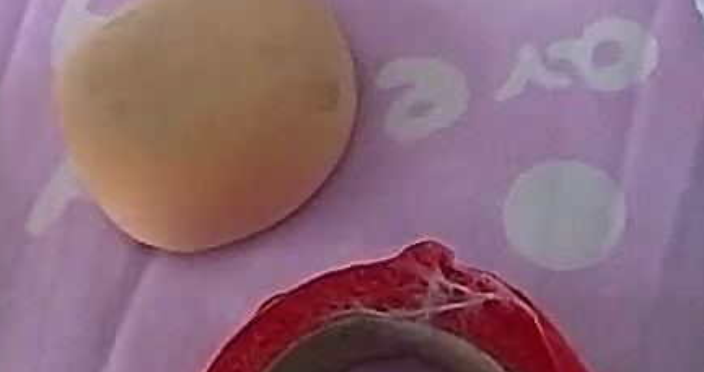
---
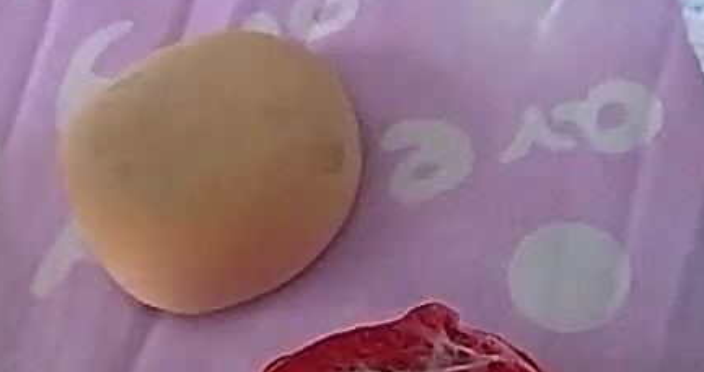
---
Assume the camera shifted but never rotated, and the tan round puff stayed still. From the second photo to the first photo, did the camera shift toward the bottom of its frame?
yes

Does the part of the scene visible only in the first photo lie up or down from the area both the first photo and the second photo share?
down

